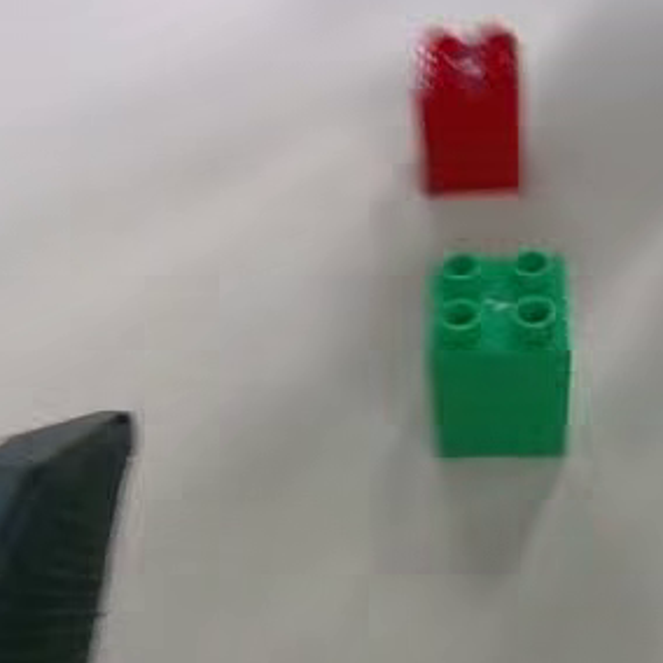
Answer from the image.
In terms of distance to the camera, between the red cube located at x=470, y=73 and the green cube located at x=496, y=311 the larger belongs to the red cube.
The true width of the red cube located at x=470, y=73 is 2.8 cm.
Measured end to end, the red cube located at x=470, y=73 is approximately 4.5 cm.
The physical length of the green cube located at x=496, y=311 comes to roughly 4.7 cm.
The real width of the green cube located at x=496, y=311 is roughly 3.0 cm.
